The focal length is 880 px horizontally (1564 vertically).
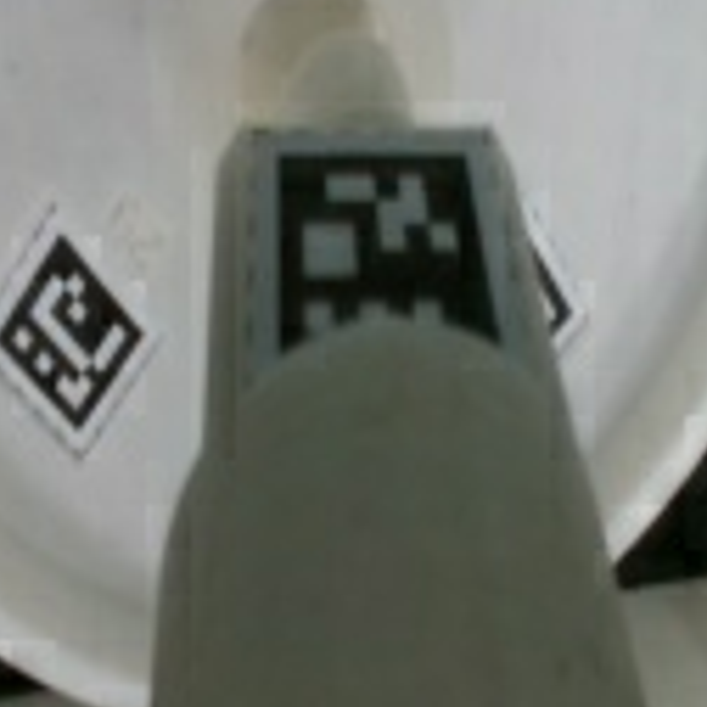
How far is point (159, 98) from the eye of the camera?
15.5cm

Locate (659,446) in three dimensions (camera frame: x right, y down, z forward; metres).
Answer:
(0.066, 0.011, 0.192)

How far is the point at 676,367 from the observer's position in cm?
19.0

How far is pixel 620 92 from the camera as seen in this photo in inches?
6.72

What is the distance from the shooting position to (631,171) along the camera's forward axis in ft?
0.581

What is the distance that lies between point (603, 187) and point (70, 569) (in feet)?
0.396

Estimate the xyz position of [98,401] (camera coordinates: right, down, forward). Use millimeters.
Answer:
(-52, 5, 180)

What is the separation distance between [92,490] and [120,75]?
0.057 m

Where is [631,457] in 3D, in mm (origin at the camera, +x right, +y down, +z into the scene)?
(61, 13, 197)

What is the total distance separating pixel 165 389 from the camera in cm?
18.0

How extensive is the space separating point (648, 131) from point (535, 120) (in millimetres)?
22

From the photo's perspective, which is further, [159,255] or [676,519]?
[676,519]

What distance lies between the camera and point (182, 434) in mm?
184

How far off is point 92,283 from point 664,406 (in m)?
0.120

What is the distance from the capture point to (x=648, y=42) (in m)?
0.168

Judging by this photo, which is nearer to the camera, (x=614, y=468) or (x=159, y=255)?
(x=159, y=255)

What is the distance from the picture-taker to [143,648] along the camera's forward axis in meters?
0.195

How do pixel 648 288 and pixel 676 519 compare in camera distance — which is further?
pixel 676 519

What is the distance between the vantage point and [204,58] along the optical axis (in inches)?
5.20

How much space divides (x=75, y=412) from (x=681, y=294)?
0.126m

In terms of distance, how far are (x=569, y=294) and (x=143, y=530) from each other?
9.6 cm
